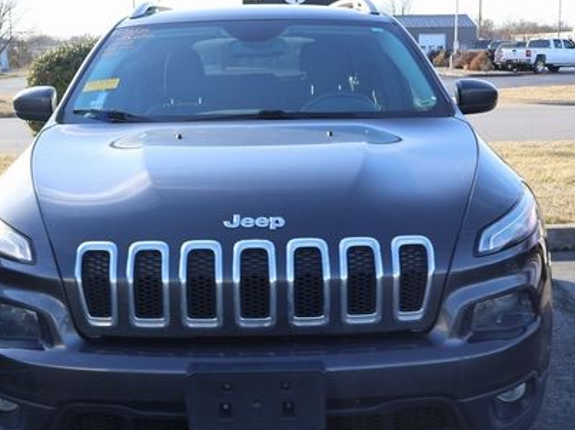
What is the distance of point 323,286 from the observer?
2641 millimetres

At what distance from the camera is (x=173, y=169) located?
3079mm

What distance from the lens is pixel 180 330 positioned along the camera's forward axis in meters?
2.63

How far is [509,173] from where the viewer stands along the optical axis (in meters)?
3.35

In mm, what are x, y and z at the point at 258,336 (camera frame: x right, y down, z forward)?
(-89, 367, 2652)

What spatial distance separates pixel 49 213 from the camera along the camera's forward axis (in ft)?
9.40

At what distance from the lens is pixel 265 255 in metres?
2.65

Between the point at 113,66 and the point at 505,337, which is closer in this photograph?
the point at 505,337

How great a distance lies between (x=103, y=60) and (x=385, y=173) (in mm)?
1977

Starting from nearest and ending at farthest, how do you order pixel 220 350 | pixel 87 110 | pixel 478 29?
1. pixel 220 350
2. pixel 87 110
3. pixel 478 29

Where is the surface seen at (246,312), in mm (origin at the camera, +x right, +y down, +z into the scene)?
(-122, 292, 2637)

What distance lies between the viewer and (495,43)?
2394 inches

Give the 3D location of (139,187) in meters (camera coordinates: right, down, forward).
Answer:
(-0.50, -0.09, 2.94)

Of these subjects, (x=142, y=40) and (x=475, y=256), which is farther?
(x=142, y=40)

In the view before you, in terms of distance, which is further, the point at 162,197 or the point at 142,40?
the point at 142,40

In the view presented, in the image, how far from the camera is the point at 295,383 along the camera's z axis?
99.1 inches

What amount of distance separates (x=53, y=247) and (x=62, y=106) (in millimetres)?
1604

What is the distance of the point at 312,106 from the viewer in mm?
4054

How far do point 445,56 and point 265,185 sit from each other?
53.5m

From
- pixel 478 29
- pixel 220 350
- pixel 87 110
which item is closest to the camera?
pixel 220 350

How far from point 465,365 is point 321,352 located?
1.42 feet

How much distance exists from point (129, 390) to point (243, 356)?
0.35 m

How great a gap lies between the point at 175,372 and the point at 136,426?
0.25 m
